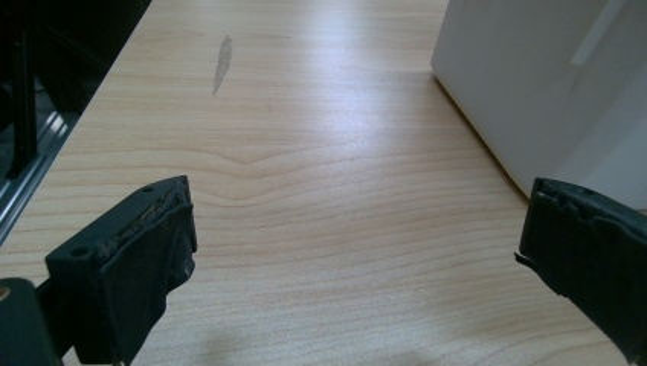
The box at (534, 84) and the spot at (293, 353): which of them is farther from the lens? the box at (534, 84)
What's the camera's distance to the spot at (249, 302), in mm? 121 mm
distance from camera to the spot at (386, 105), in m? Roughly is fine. 0.22 m
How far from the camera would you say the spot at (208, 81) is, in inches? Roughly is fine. 9 in
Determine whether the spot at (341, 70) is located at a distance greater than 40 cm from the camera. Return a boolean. false
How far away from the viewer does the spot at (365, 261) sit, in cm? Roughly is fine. 14 cm
